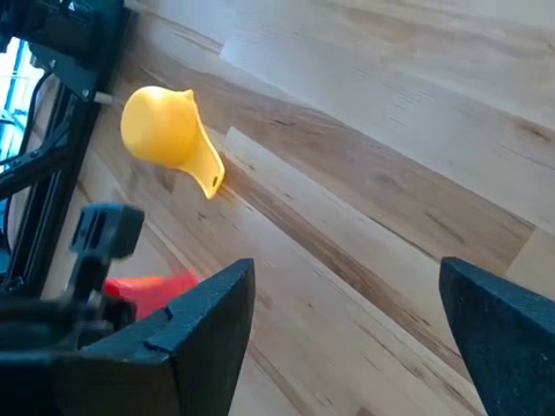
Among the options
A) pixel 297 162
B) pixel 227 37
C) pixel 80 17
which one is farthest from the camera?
pixel 80 17

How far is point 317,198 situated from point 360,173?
0.118 ft

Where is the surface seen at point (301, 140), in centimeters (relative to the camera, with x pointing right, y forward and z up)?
(1.8, 26.8, 4.8)

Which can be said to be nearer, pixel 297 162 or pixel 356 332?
pixel 356 332

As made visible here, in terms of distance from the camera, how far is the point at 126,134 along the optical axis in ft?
1.12

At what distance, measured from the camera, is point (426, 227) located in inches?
8.15

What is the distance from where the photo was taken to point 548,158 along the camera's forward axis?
6.65 inches

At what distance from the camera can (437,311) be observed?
20.1cm

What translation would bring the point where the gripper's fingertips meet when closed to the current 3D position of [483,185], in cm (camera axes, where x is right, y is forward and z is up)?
(8.8, 8.0, 3.1)

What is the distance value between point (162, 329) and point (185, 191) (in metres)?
0.29

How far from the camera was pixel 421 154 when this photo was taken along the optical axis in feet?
0.69

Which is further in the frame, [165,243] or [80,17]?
[80,17]

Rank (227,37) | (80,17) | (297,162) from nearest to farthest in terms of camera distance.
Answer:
(297,162) < (227,37) < (80,17)

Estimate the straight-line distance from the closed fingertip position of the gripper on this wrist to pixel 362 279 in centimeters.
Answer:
13.1

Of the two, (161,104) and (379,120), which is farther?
(161,104)

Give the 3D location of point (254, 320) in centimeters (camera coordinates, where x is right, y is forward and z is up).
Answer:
(-1.6, 28.8, -8.6)

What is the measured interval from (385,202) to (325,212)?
44 mm

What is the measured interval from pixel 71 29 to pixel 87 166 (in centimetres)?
15.3

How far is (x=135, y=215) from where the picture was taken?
9.05 inches

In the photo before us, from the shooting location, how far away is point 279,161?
28.1 cm

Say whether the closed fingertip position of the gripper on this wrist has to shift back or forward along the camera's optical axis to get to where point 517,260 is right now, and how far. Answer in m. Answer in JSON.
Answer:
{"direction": "forward", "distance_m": 0.068}

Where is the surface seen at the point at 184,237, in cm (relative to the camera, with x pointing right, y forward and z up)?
(-8.3, 34.8, -2.7)

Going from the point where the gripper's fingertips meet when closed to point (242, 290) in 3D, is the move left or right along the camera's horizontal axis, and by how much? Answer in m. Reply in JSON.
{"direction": "left", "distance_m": 0.030}

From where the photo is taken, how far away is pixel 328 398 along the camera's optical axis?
9.55 inches

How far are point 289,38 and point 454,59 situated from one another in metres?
0.13

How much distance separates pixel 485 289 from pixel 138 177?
379mm

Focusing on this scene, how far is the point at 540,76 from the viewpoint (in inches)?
6.80
